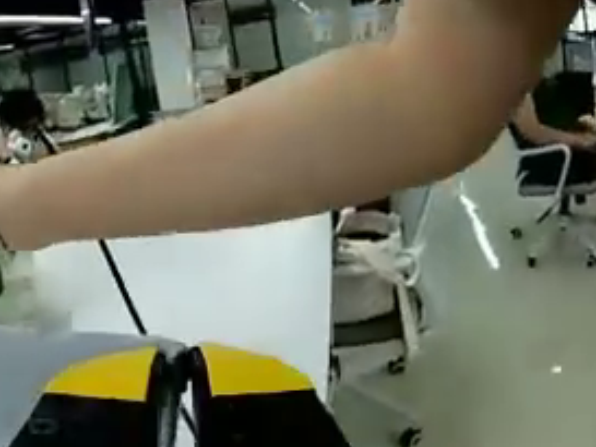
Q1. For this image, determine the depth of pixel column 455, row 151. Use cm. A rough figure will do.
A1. ~21cm

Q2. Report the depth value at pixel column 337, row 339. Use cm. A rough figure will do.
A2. ~105cm

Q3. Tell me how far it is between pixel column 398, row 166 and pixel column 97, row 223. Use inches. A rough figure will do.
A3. ~6in

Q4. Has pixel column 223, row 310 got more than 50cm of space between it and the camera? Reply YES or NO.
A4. YES

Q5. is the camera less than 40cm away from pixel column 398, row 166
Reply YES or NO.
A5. YES

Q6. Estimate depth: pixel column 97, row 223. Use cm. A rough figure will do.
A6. ~23cm

